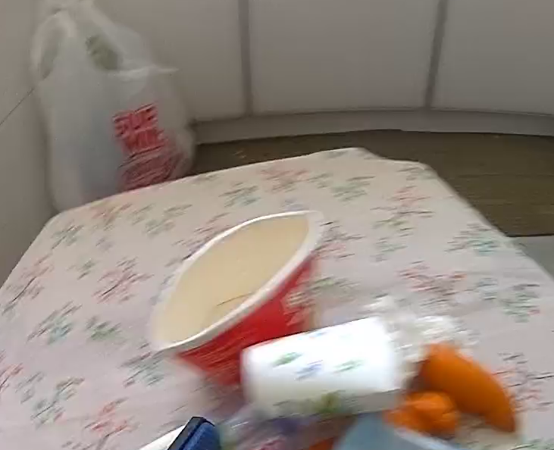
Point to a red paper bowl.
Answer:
(248,294)

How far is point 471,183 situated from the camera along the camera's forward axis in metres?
0.94

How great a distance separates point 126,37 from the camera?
0.83m

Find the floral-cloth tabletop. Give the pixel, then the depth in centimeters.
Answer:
(51, 340), 38.6 centimeters

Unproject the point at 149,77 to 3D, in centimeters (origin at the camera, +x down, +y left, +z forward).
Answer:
(-27.1, 24.3, 81.1)

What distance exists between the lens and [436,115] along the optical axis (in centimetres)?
106.8

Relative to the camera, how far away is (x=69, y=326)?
1.298 feet

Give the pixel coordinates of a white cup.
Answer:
(323, 373)

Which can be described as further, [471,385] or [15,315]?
[15,315]

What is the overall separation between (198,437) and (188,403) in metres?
0.25

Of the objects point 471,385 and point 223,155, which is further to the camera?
point 223,155

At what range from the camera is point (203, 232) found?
1.546 ft

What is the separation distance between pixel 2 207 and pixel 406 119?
0.89m

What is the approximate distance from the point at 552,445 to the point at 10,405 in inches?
17.20

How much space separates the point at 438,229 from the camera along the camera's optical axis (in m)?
0.45

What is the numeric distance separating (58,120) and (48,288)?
47.0 cm

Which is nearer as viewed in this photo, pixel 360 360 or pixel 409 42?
pixel 360 360

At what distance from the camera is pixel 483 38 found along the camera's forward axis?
0.92 meters

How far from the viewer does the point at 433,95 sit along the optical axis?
1.02 m

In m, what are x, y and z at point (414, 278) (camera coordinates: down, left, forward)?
(0.047, -0.120, 0.397)
